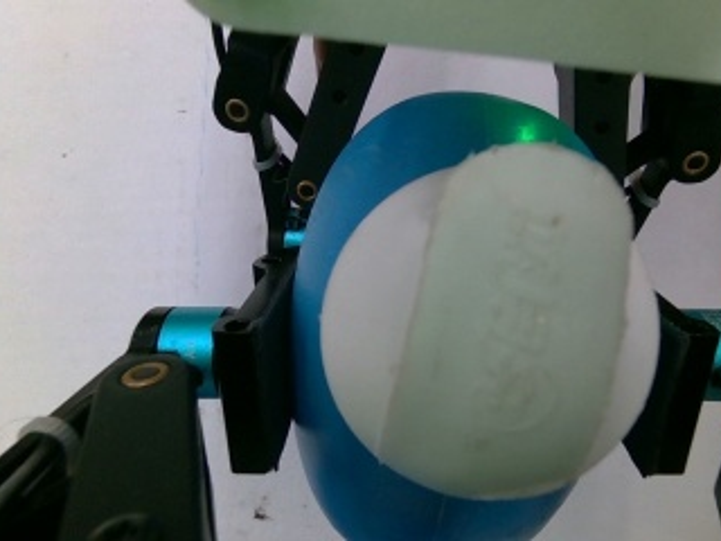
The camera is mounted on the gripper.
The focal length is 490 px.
> Estimate depth: the point at (21, 465). Use centimeters.
6 cm
> Between the point at (248, 442) and the point at (638, 368), which is nearer the lens?
the point at (638, 368)
> Pick the farther one: the point at (59, 75) or the point at (386, 183).
the point at (59, 75)
> Could you work out the distance between the point at (59, 75) and the point at (323, 481)? Use centimeters.
30 cm
> Report the depth value at the point at (710, 109). Use centimeters.
10 cm
> What's the length of the vector from the point at (21, 465) to the point at (248, 442)? Use centimeters.
3 cm
